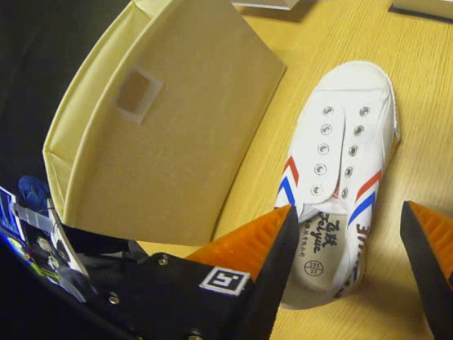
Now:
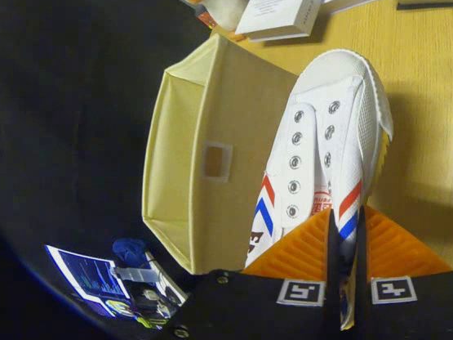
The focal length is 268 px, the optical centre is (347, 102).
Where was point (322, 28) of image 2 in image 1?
[306, 8]
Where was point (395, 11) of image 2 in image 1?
[386, 11]
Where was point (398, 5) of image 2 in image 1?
[391, 7]
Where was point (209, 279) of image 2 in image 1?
on the gripper
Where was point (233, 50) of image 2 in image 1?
out of view
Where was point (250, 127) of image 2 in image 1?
[186, 75]
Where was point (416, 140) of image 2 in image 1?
hidden
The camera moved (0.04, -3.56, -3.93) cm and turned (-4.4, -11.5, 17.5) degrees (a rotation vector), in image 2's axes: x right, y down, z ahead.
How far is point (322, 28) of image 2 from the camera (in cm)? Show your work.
In image 1: (306, 8)
Lens distortion: too large to triangulate
Depth ≈ 43.2 cm
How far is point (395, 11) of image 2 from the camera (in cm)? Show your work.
In image 1: (386, 11)
Lens distortion: too large to triangulate
Depth ≈ 35.6 cm
